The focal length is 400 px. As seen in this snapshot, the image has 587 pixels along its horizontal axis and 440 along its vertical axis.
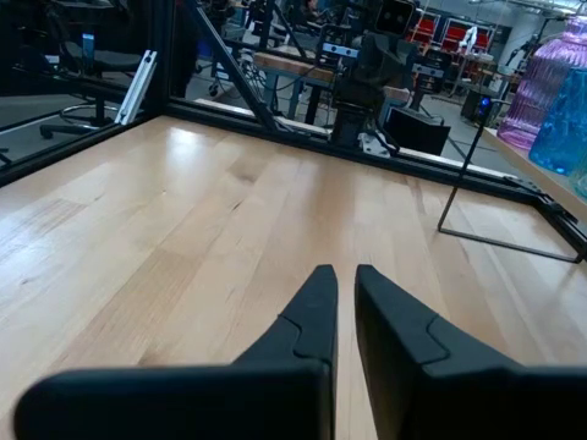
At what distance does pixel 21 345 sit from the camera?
0.25 meters

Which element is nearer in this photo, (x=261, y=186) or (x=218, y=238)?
(x=218, y=238)

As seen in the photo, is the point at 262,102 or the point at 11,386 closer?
the point at 11,386

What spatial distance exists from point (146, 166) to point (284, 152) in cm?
25.6

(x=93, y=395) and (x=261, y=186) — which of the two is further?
(x=261, y=186)

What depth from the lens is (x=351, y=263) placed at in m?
0.42

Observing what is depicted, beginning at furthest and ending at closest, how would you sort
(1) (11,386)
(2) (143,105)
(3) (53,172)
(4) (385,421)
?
1. (2) (143,105)
2. (3) (53,172)
3. (1) (11,386)
4. (4) (385,421)

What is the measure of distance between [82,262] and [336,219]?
0.961 ft

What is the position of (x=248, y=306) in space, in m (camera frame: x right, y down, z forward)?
(-0.037, 0.072, 0.329)

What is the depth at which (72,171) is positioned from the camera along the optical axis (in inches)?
18.93

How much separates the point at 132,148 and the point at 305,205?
0.897 feet

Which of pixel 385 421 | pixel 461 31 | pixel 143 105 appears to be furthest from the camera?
pixel 461 31

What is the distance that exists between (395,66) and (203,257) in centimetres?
33.3

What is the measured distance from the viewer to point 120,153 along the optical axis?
558 millimetres

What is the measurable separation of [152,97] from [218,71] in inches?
6.12

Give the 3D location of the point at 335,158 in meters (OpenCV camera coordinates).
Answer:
(0.078, -0.114, 0.728)

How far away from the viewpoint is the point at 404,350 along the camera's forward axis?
0.213ft

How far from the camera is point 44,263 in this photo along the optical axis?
1.072 ft

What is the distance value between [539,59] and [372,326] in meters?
0.43

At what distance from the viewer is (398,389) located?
6.9 cm

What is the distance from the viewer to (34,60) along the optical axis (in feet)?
2.66

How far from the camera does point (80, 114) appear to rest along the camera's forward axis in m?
0.77

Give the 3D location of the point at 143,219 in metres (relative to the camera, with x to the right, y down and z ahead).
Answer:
(-0.157, -0.001, 0.417)
